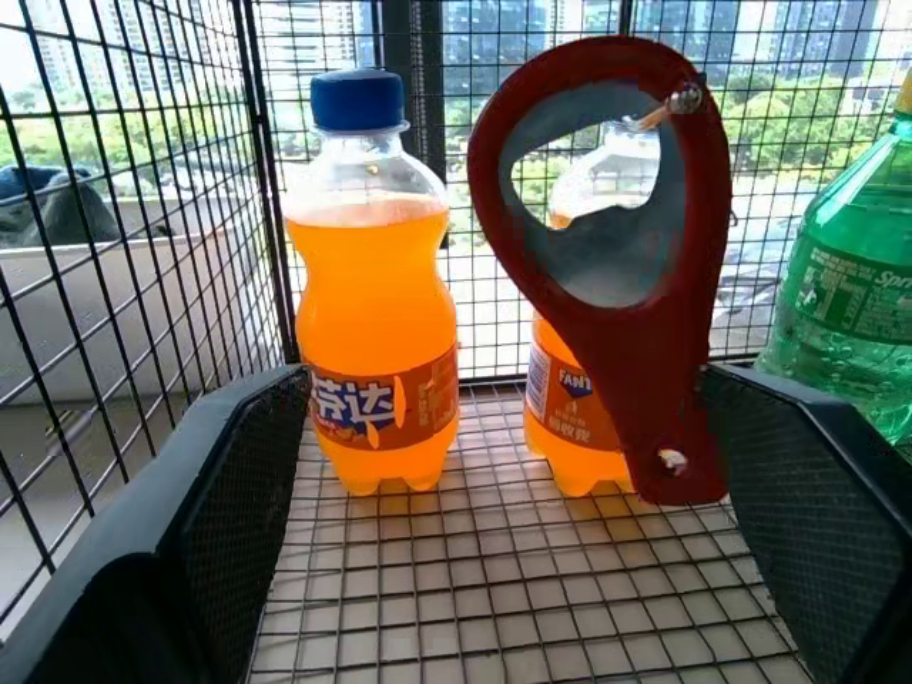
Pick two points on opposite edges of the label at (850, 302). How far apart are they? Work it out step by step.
Actual size ≈ 2.9 cm
Edges: (841, 332), (864, 258)
Size in the image = √((864 − 841)² + (332 − 258)²) = 77 px
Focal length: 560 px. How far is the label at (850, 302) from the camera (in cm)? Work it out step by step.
Depth = focal length × actual size / size in the image = 560 × 2.9 / 77 = 21.1 cm
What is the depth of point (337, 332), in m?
0.232
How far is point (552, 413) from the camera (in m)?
0.253
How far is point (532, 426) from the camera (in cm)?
27.0
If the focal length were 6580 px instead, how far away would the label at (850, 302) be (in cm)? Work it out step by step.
Depth = focal length × actual size / size in the image = 6580 × 2.9 / 77 = 247.8 cm
